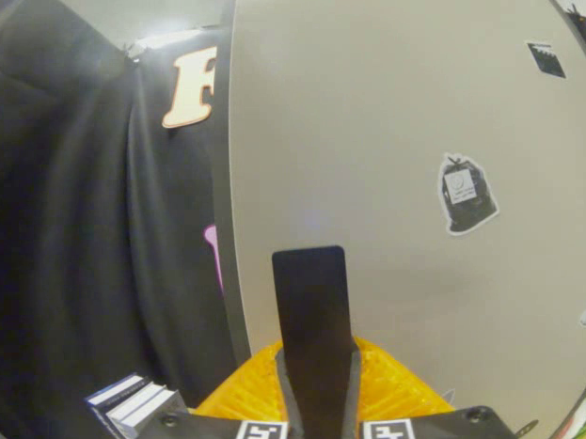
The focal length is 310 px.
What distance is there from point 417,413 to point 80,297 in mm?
741

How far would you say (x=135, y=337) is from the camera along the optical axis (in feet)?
2.21

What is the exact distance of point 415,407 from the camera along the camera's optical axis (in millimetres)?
77

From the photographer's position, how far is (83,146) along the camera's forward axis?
62.7cm

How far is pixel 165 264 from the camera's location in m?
0.70

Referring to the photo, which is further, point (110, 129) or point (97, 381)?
point (110, 129)

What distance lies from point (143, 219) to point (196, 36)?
0.67 meters

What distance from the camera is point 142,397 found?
0.39 metres

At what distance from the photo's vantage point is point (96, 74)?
0.65m

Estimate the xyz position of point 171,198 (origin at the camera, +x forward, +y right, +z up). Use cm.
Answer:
(71.0, -29.7, 5.6)

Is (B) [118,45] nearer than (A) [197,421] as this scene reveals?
No

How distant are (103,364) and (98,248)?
0.33 metres

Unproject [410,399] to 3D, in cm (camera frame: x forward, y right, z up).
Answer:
(8.2, 3.8, -7.1)

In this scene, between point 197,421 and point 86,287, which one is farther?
point 86,287

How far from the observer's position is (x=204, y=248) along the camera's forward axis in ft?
2.25

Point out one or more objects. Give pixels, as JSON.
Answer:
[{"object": "flat black strip", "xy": [310, 324]}, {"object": "beige shoe cabinet door", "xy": [414, 145]}]

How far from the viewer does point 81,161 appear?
0.62 meters

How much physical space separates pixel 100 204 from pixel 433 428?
814mm
